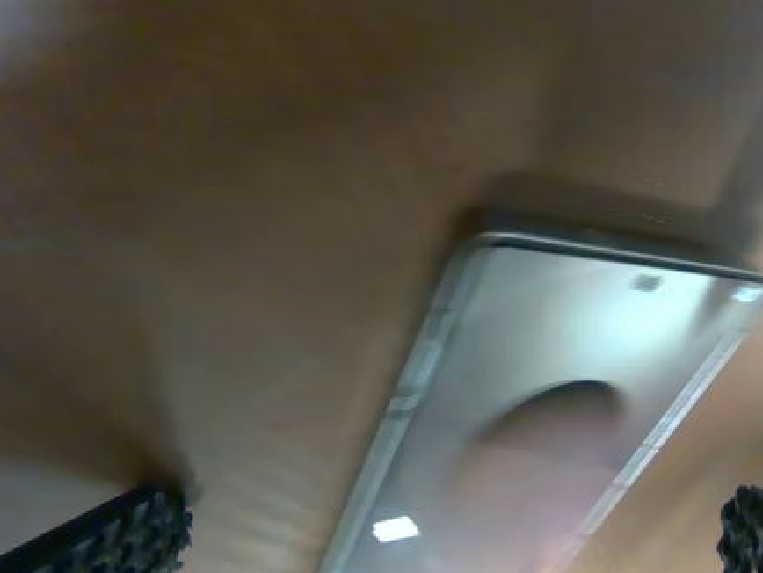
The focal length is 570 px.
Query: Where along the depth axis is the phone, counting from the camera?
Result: 108 mm
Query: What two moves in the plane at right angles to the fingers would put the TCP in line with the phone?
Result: right: 27 mm, up: 24 mm
